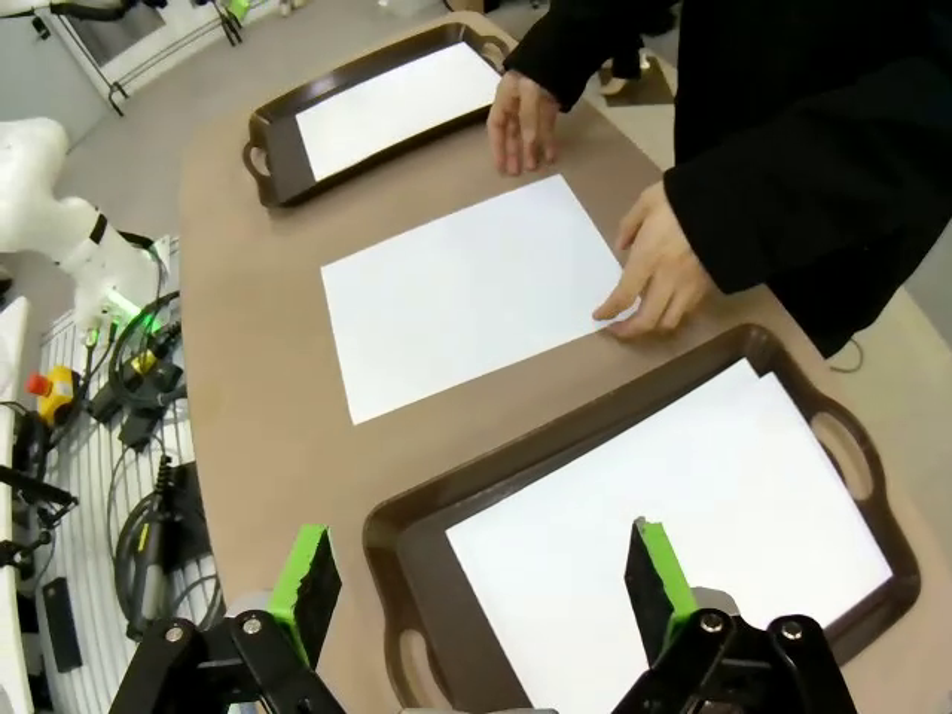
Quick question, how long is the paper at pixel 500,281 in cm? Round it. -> 29 cm
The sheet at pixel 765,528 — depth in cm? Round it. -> 37 cm
